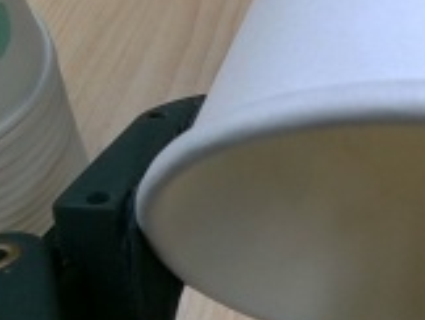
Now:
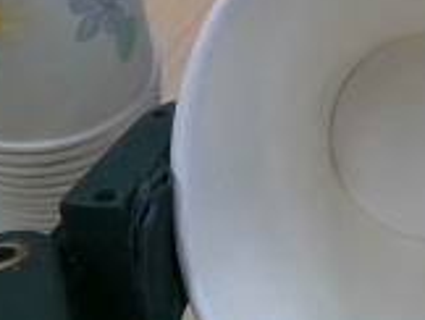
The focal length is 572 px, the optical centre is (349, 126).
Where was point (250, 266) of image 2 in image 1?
hidden
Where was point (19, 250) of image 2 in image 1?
on the gripper
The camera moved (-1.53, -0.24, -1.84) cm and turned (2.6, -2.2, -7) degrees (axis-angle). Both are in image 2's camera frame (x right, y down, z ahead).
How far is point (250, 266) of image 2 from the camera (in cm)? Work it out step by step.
Same point in image 1: hidden, so can't triangulate
Depth by eye ≈ 8.6 cm
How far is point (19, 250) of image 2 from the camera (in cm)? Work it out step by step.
Same point in image 1: it moves with the camera, so can't triangulate
Depth by eye ≈ 6.4 cm
